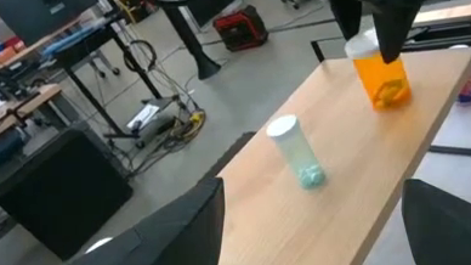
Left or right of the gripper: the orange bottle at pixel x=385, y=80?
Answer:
right
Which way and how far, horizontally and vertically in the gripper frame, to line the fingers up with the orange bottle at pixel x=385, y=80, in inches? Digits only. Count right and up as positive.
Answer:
[3.4, -1.1]
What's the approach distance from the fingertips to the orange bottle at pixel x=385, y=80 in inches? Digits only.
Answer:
10.1
